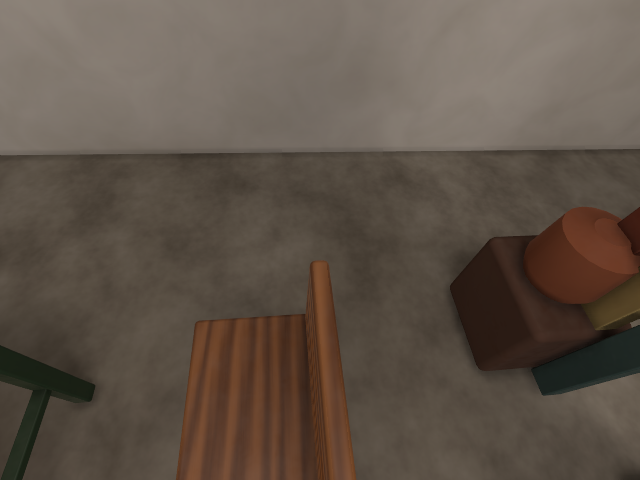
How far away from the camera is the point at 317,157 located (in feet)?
6.594

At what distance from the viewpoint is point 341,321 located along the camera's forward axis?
142.6cm

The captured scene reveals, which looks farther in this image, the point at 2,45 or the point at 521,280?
the point at 2,45

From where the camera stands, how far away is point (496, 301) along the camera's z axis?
1193 millimetres

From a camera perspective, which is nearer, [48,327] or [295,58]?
[48,327]

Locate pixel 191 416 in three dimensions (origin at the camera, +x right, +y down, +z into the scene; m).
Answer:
(-0.287, 0.394, 0.733)

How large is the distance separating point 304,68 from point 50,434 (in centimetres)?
178.9

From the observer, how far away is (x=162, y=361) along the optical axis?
128.3cm

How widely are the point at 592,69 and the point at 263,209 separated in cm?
190.7

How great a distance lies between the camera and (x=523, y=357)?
3.831 ft

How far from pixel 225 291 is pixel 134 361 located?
0.429 m

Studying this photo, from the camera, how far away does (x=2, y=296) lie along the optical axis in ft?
4.544

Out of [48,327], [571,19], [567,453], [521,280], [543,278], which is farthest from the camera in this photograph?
[571,19]

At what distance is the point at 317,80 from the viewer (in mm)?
1657

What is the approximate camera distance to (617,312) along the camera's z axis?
3.146 ft

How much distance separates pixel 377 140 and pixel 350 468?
182.7 centimetres

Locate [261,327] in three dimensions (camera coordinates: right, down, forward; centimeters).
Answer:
(-15.3, 22.9, 85.8)

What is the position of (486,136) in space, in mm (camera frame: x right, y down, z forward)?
(1046, -650, 2064)

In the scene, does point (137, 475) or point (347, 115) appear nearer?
point (137, 475)

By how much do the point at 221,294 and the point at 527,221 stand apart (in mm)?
1673

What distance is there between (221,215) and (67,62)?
94.4 centimetres

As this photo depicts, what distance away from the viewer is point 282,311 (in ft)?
4.702

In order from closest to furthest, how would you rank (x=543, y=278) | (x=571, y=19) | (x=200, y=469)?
1. (x=200, y=469)
2. (x=543, y=278)
3. (x=571, y=19)
